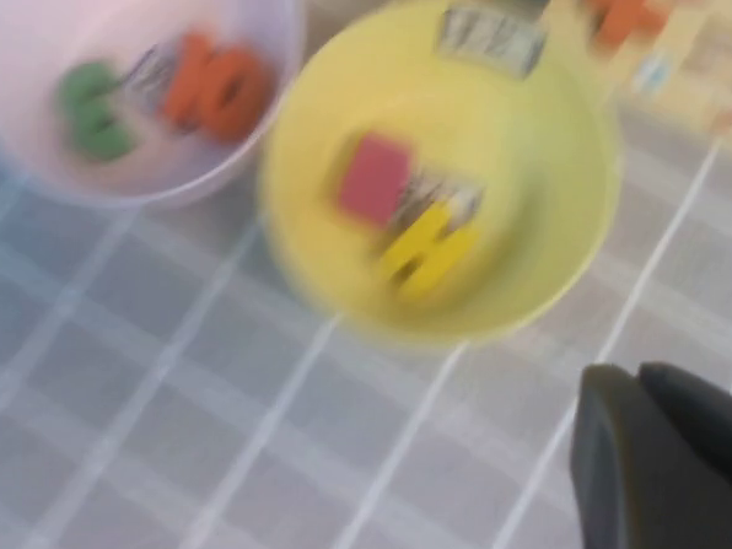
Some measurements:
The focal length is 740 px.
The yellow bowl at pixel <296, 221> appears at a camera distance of 278 millimetres.
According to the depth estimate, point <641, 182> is 302 millimetres from the camera.
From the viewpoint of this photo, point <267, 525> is 278 millimetres away.
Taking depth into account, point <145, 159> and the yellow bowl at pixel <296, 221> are 79 millimetres apart.
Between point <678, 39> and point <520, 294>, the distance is 130 millimetres.
